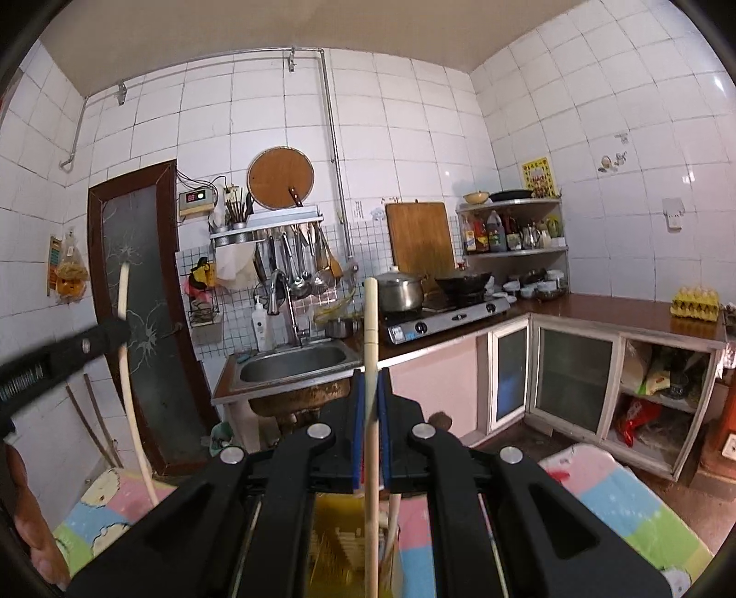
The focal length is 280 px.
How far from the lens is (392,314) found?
1.323 meters

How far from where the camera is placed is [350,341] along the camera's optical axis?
4.458 feet

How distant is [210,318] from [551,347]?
5.572 ft

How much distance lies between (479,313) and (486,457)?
1326 millimetres

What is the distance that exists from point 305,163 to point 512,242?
1.369 meters

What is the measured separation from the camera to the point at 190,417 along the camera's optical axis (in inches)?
52.34

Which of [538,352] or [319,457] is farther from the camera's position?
[538,352]

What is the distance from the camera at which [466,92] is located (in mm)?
1822

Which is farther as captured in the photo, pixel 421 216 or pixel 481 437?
pixel 421 216

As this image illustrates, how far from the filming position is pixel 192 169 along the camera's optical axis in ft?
3.987

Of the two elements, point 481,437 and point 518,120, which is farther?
point 518,120

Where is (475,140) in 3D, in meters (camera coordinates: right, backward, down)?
(0.840, -1.871, -1.274)

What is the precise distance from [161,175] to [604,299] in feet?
8.757

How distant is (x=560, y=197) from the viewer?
1492 millimetres

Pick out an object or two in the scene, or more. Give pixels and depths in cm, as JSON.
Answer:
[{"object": "dark-framed door", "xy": [143, 294], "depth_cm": 119.5}, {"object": "steel sink", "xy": [294, 364], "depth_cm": 115.8}, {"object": "L-shaped brown bench", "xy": [598, 313], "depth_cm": 107.5}]

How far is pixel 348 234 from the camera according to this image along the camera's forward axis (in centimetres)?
153.9

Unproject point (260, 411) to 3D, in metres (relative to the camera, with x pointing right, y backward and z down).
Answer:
(-0.432, -1.012, 0.436)

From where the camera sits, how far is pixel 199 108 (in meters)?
1.167
